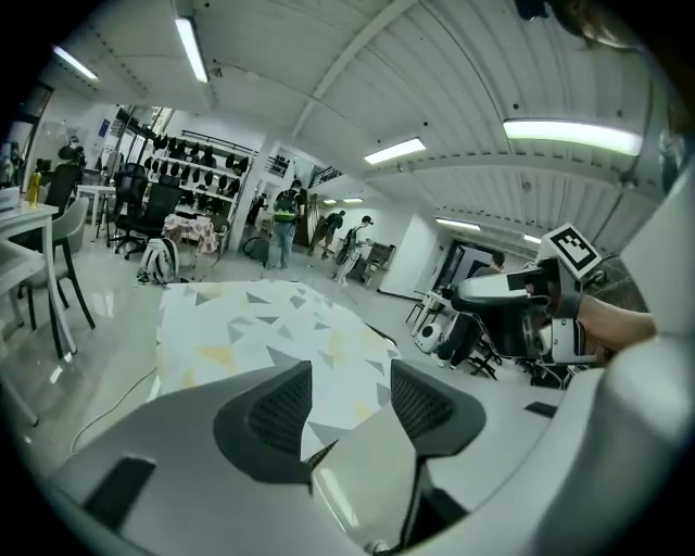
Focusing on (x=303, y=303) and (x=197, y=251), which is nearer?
(x=303, y=303)

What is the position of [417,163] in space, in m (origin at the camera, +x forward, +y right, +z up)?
(2.537, 1.253, 2.155)

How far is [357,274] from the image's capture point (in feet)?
16.401

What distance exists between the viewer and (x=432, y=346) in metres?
1.988

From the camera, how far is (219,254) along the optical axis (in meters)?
2.518

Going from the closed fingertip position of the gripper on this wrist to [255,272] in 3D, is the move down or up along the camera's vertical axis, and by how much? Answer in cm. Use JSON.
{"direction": "up", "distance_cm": 18.4}

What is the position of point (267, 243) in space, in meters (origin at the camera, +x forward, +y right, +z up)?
(3.231, -1.738, 0.764)

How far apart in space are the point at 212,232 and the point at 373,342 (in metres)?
2.165

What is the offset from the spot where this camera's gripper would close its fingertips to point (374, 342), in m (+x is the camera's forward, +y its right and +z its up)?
(0.484, 0.084, -0.185)

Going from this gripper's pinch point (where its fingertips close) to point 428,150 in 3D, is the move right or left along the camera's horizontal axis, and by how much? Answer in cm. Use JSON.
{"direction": "right", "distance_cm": 127.5}

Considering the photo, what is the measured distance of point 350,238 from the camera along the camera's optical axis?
3679 millimetres

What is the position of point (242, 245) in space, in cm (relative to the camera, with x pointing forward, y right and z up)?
(348.7, -255.9, 81.0)

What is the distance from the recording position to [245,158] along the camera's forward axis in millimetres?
2271

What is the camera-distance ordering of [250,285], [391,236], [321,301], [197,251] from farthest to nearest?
[391,236] → [197,251] → [321,301] → [250,285]

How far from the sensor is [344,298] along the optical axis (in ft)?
10.088

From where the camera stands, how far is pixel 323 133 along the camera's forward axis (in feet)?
8.646

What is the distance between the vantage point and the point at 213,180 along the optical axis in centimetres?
217.8

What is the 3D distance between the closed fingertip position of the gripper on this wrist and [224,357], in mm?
347

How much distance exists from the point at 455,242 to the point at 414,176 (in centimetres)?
326.7

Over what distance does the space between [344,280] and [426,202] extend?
10.158 feet

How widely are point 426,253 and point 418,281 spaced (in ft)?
3.056

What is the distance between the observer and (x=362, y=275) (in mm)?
5030

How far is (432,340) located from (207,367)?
231.0cm

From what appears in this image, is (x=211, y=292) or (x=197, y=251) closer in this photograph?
(x=211, y=292)

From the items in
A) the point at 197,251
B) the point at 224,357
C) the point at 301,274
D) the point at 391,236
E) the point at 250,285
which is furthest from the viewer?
the point at 391,236

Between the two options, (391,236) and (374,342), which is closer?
(374,342)

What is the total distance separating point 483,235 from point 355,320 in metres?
4.795
